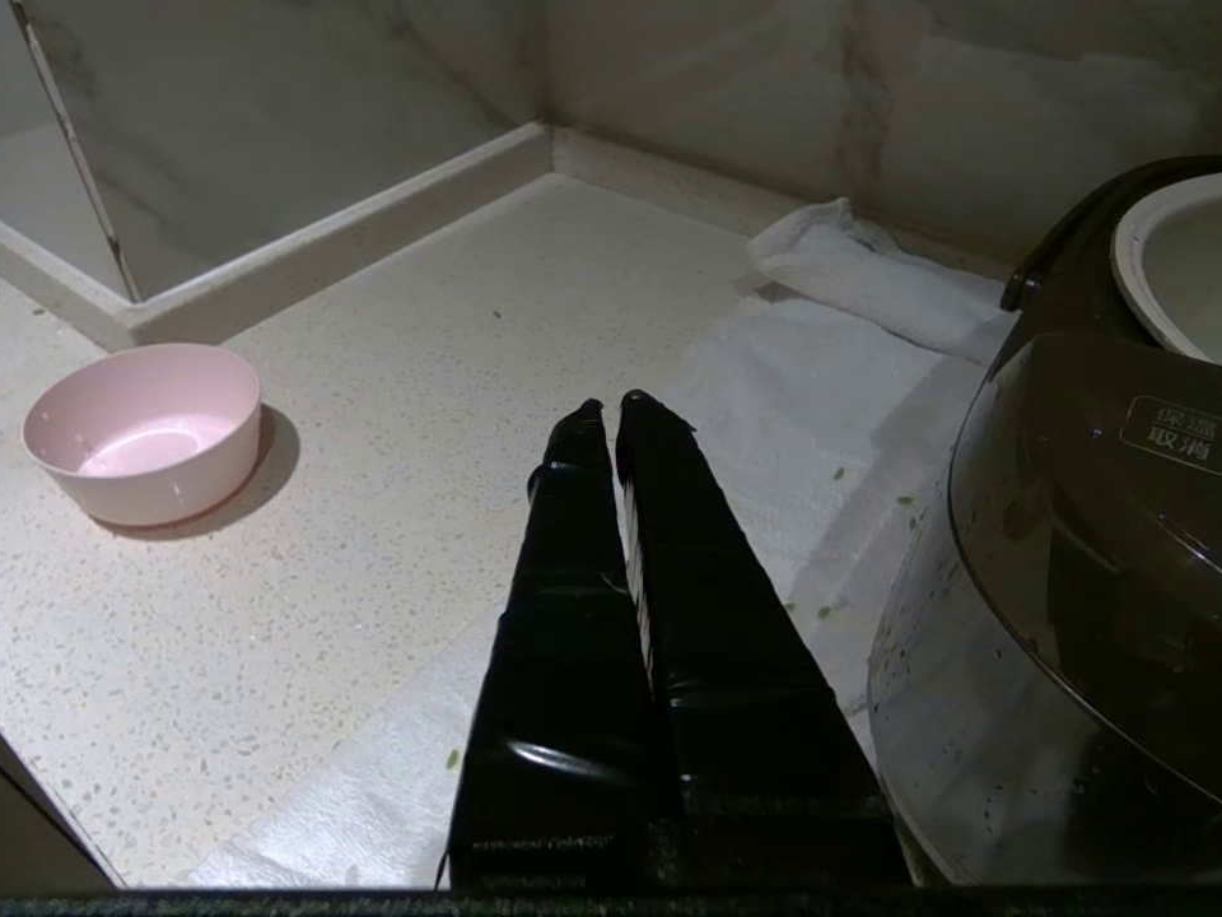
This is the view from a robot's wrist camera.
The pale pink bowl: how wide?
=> The pale pink bowl: about 11.7 cm.
